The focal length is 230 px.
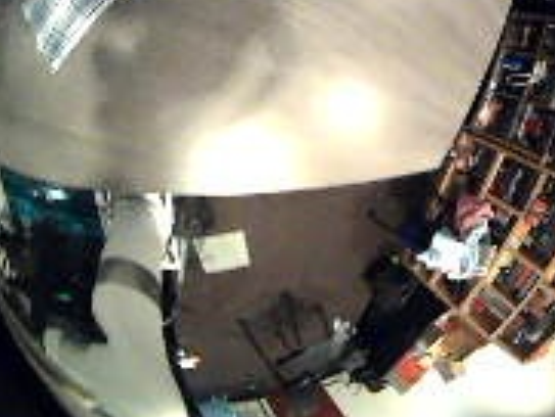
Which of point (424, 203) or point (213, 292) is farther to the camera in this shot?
point (424, 203)

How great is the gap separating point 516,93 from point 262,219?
210.1cm

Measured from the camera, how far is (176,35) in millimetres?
196

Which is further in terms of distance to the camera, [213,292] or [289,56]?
[213,292]

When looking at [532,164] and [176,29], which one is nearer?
[176,29]

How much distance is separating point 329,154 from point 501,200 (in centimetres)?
180.1

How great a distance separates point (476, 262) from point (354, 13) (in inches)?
53.74

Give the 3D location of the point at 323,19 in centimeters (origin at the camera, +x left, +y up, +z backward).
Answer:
(-3.5, 21.1, -20.5)

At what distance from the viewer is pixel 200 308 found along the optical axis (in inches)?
69.50

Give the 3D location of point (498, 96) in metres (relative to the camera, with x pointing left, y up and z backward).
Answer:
(-1.727, 0.811, -1.099)

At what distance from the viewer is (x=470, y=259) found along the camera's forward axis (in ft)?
3.235

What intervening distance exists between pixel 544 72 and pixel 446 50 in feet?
5.708

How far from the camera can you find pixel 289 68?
0.781 feet

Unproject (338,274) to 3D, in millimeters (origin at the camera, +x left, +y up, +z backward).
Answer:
(-479, -572, -1974)

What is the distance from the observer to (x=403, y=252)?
7.016 ft

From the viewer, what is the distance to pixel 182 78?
22.5cm

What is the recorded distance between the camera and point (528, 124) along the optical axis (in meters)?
0.897

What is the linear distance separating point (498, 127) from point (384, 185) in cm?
118.9

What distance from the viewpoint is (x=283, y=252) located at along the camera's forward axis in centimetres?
161.0

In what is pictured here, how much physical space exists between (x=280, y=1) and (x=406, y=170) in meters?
0.358

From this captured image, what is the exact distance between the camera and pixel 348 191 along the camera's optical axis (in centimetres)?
144.8
